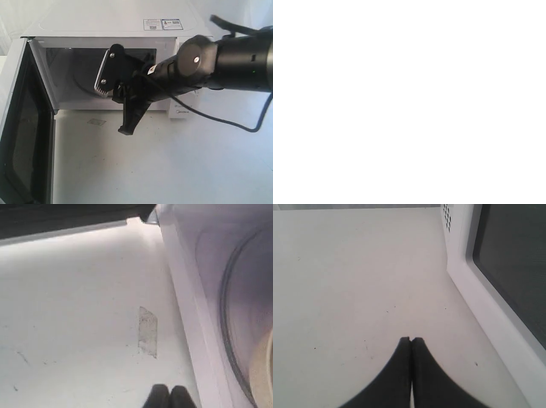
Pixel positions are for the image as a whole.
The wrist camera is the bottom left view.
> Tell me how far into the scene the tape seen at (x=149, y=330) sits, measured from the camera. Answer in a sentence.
Seen from the camera, the tape seen at (x=149, y=330) lies at a depth of 305 mm.
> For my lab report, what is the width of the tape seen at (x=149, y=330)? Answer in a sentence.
The true width of the tape seen at (x=149, y=330) is 19 mm.
